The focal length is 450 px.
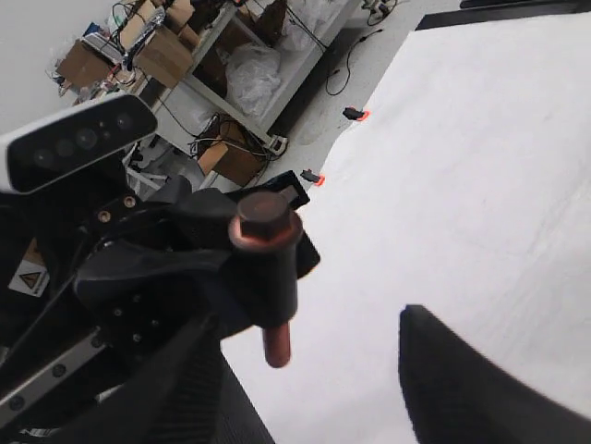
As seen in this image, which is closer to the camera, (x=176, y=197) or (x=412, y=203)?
(x=176, y=197)

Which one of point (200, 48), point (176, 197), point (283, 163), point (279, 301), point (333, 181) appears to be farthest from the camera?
point (283, 163)

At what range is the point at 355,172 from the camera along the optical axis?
0.652 metres

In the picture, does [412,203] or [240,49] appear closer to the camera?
[412,203]

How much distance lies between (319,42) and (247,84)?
0.424m

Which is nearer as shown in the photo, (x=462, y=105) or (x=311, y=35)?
(x=462, y=105)

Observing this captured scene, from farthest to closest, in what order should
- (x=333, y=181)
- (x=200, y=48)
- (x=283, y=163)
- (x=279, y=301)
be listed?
(x=283, y=163) → (x=200, y=48) → (x=333, y=181) → (x=279, y=301)

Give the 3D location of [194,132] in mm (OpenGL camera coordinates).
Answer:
(-584, 377, -2471)

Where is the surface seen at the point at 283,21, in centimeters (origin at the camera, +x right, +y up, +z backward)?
(-10.7, 101.9, -258.2)

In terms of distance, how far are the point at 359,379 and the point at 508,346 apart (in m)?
0.156

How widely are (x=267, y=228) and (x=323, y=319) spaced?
1.479 ft

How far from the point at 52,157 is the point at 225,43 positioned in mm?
2504

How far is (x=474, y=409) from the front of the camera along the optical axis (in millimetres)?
72

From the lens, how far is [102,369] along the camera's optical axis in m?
0.157

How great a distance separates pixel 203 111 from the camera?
2415 mm

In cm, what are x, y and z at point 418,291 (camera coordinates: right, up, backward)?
(12.1, -9.3, -47.1)

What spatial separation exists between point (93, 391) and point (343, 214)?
487 millimetres

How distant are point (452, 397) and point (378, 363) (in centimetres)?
40.8

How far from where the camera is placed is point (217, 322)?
11.0cm

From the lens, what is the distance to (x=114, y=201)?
0.183m

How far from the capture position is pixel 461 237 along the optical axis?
467 mm

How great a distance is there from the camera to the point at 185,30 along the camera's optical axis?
207.1 cm

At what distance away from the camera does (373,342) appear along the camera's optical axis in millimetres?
479
